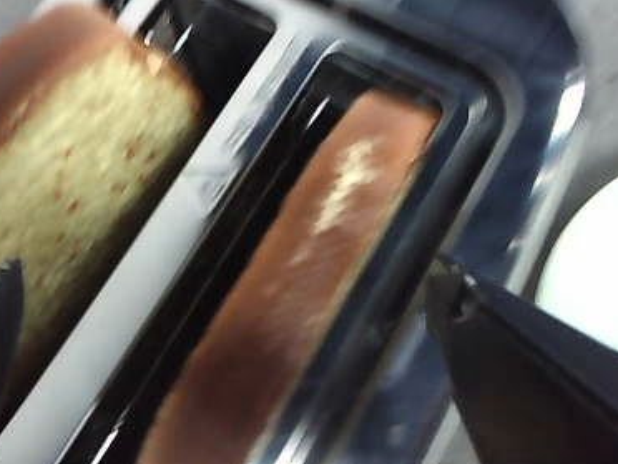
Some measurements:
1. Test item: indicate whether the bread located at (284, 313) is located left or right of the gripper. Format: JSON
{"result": "right"}
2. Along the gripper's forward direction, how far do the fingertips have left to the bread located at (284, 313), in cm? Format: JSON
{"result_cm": 0.9}
